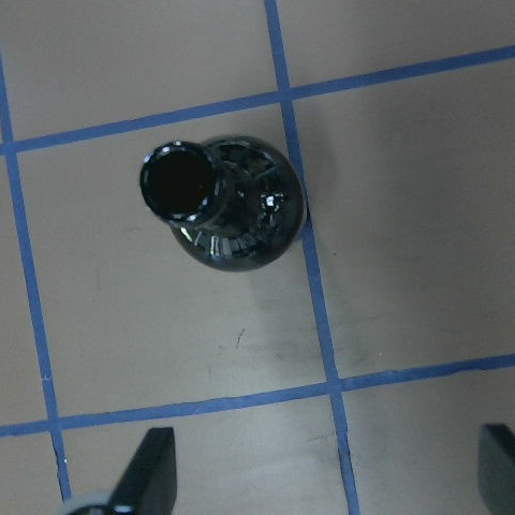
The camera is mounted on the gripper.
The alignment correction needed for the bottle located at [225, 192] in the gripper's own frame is 1 inch left and 3 inches up.
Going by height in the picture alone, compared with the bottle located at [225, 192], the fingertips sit lower.
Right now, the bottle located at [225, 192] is 3 inches from the gripper tips.
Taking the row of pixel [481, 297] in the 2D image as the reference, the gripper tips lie below it.
